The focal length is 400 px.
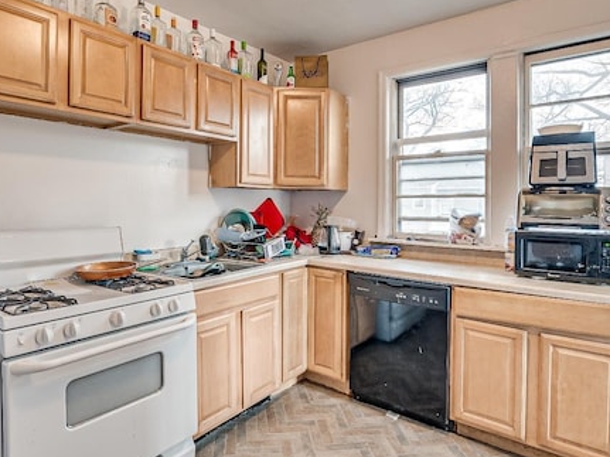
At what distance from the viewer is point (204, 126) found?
2.42 metres

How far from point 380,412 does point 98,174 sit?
7.39ft

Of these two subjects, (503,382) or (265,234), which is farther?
(265,234)

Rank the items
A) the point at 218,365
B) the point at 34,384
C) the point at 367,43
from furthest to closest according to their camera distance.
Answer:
the point at 367,43, the point at 218,365, the point at 34,384

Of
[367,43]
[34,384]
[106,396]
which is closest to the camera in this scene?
[34,384]

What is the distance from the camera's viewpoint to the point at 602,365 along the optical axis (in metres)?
2.00

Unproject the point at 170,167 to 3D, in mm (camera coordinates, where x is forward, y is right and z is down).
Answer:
(2598, -910, -412)

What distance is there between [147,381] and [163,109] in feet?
4.59

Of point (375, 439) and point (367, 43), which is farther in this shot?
point (367, 43)

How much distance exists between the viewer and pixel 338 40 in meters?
3.19

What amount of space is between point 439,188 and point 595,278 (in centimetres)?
119

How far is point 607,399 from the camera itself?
199cm

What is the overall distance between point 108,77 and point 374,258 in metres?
2.13

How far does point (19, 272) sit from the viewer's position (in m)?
1.78

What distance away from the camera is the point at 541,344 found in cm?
213

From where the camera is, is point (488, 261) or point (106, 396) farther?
point (488, 261)

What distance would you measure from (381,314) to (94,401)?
169 centimetres

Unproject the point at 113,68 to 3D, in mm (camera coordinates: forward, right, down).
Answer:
(1900, -970, -810)

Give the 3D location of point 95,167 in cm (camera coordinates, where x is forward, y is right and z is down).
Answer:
(218, -120, -35)

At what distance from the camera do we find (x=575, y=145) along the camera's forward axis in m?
2.31

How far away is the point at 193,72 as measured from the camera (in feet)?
7.57

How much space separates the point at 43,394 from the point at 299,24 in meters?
2.70

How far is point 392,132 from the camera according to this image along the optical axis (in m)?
3.27
